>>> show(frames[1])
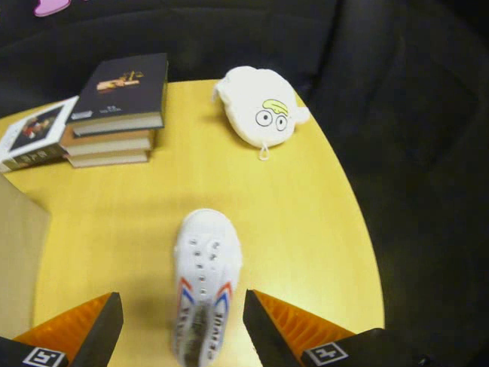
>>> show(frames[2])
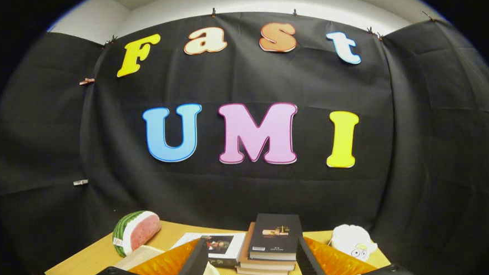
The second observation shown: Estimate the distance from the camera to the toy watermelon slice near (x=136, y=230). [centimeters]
51.0 centimeters.

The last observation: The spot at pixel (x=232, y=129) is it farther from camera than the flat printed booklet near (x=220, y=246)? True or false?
True.

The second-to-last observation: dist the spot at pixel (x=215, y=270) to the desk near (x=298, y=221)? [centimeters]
16.8 centimeters.

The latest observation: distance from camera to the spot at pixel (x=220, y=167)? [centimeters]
82.8 centimeters.

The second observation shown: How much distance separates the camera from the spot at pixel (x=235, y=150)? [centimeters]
82.5 centimeters.

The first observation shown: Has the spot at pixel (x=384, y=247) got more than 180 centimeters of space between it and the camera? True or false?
False.

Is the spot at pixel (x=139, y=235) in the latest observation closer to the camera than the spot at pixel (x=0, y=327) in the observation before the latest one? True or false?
False.

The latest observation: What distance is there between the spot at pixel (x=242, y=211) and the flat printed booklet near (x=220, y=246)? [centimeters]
33.4 centimeters.

